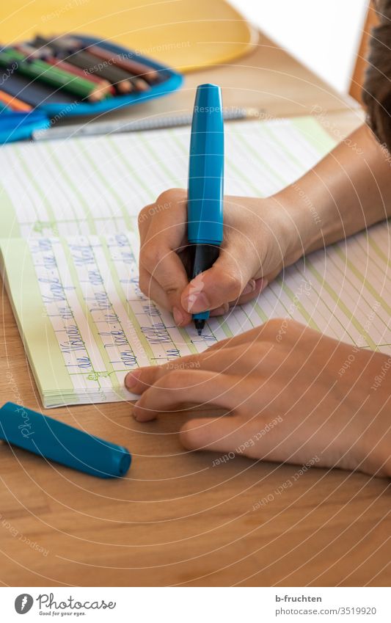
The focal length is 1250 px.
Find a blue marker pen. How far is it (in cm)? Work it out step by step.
Location: (205, 186)
Edges: (200, 333), (209, 84)
Apparent size = sqrt((209 - 200)^2 + (333 - 84)^2) = 249 px
Actual size: about 12.5 cm
Depth = focal length * actual size / apparent size = 1250 * 12.5 / 249 = 62.8 cm
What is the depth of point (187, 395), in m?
0.559
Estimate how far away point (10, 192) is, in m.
0.747
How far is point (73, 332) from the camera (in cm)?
61.2
